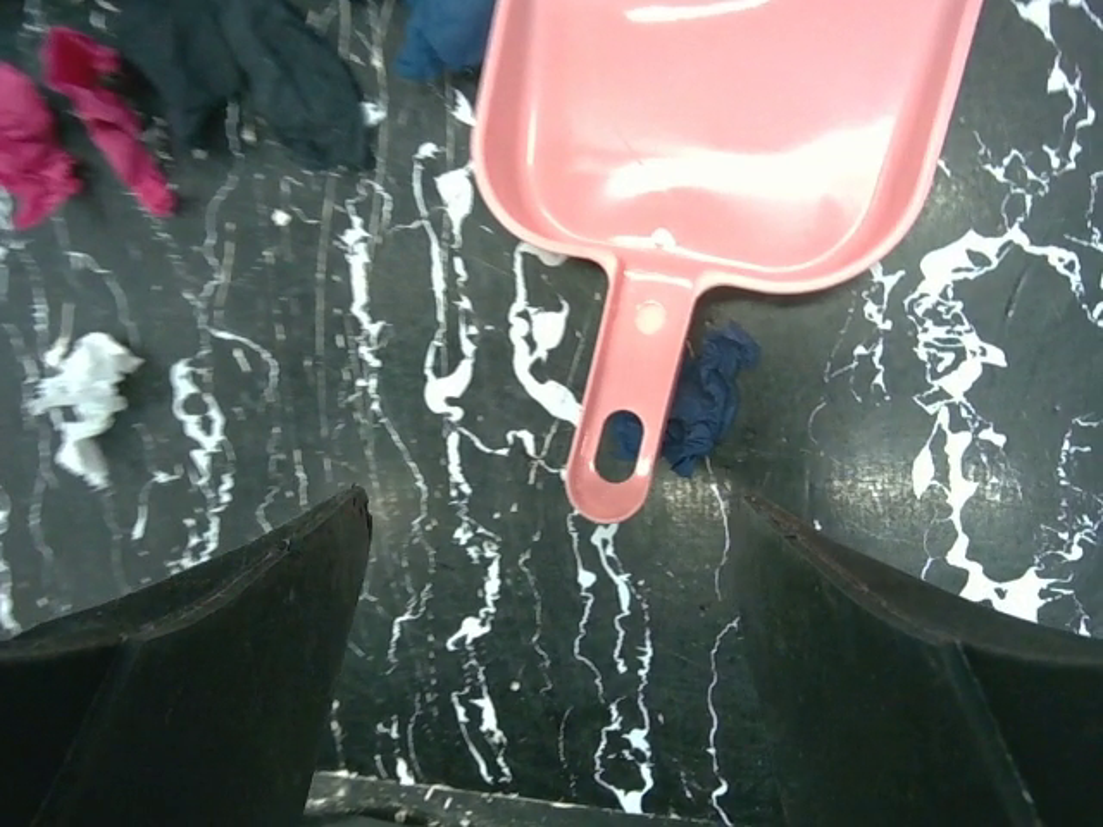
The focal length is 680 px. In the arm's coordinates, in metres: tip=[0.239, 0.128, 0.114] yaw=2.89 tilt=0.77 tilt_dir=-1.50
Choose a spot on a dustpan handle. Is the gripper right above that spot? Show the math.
Dustpan handle: pixel (648, 305)
Spot straight below the gripper: (622, 444)
Error right in the picture ≈ 0.009 m
Error up in the picture ≈ 0.046 m
Picture right, in the arm's axes = (cos(yaw), sin(yaw)) = (cos(2.89), sin(2.89)) = (-0.969, 0.249)
Picture up, in the arm's axes = (-sin(yaw), cos(yaw)) = (-0.249, -0.969)
Move = error right × picture right + error up × picture up = 0.009 × (-0.969, 0.249) + 0.046 × (-0.249, -0.969) = (-0.020, -0.042) m
New position = tip + move = (0.239, 0.128) + (-0.020, -0.042) = (0.219, 0.086) m
Distance to move = √((-0.020)² + (-0.042)²) = 0.047 m
Lined up (within 0.02 m)? 0.047 ≥ 0.02, so no
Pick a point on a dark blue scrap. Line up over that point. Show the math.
Dark blue scrap: pixel (445, 30)
Spot straight below the gripper: (622, 444)
Error right in the picture ≈ -0.063 m
Error up in the picture ≈ 0.139 m
Picture right, in the arm's axes = (cos(yaw), sin(yaw)) = (cos(2.89), sin(2.89)) = (-0.969, 0.249)
Picture up, in the arm's axes = (-sin(yaw), cos(yaw)) = (-0.249, -0.969)
Move = error right × picture right + error up × picture up = -0.063 × (-0.969, 0.249) + 0.139 × (-0.249, -0.969) = (0.026, -0.150) m
New position = tip + move = (0.239, 0.128) + (0.026, -0.150) = (0.265, -0.022) m
Distance to move = √(0.026² + (-0.150)²) = 0.152 m
Lined up already (within 0.02 m)? 0.152 ≥ 0.02, so no
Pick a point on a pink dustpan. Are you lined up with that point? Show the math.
Pink dustpan: pixel (691, 145)
Spot straight below the gripper: (622, 444)
Error right in the picture ≈ 0.018 m
Error up in the picture ≈ 0.100 m
Picture right, in the arm's axes = (cos(yaw), sin(yaw)) = (cos(2.89), sin(2.89)) = (-0.969, 0.249)
Picture up, in the arm's axes = (-sin(yaw), cos(yaw)) = (-0.249, -0.969)
Move = error right × picture right + error up × picture up = 0.018 × (-0.969, 0.249) + 0.100 × (-0.249, -0.969) = (-0.042, -0.092) m
New position = tip + move = (0.239, 0.128) + (-0.042, -0.092) = (0.197, 0.036) m
Distance to move = √((-0.042)² + (-0.092)²) = 0.101 m
Lined up (within 0.02 m)? 0.101 ≥ 0.02, so no
